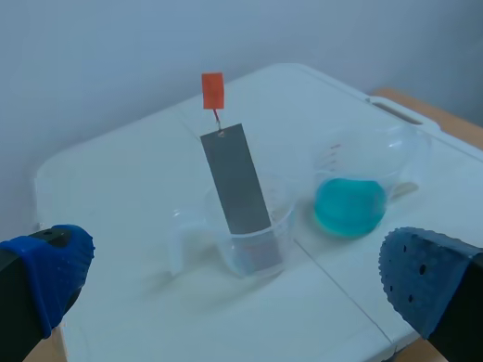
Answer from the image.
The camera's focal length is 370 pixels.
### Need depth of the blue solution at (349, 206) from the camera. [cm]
38.3 centimetres.

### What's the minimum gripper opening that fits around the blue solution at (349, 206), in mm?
I'd put it at 73 millimetres.

